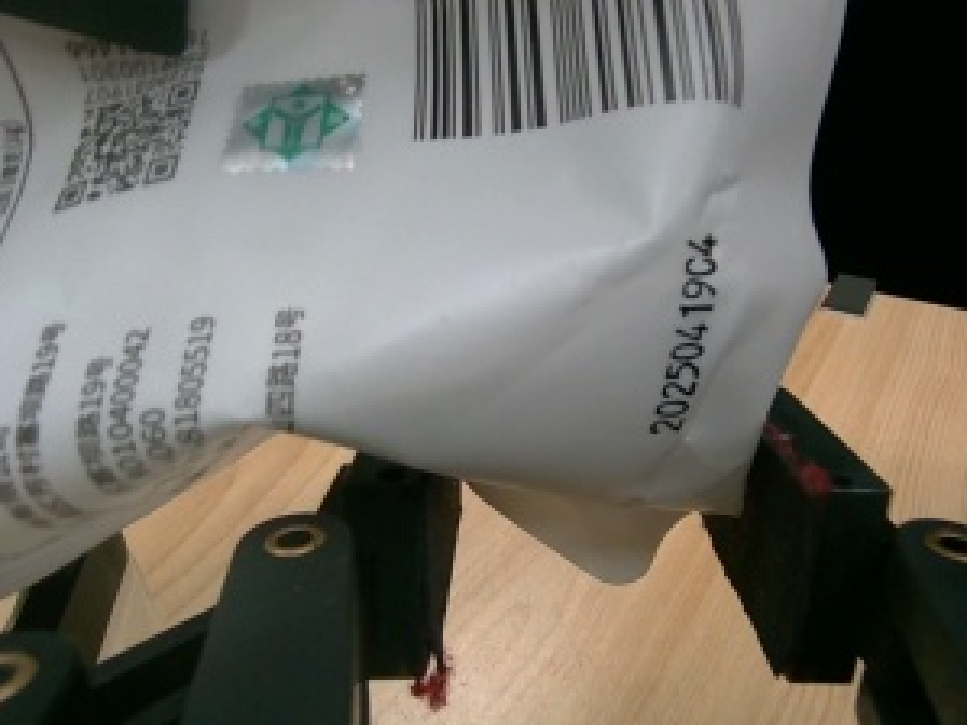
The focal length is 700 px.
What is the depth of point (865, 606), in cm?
6.8
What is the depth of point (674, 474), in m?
0.068
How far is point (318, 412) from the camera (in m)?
0.056
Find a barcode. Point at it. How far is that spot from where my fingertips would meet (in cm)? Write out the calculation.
Where the fingertips would meet: at (574, 435), depth ≈ 11.4 cm
Barcode: at (532, 63), depth ≈ 5.8 cm
Forward = object depth - fingertip depth = 5.8 - 11.4 = -5.6 cm
Right of the fingertips ≈ -0.8 cm
Down from the fingertips ≈ -3.4 cm
Distance = √(forward² + right² + down²) = √((-5.6)² + (-0.8)² + (-3.4)²) = 6.6 cm
